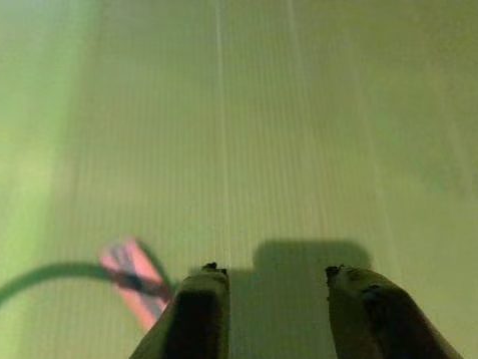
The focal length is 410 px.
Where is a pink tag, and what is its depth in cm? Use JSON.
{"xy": [132, 263], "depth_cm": 15.1}
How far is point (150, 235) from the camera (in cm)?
15.7
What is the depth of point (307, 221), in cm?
16.9
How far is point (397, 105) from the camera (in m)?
0.202
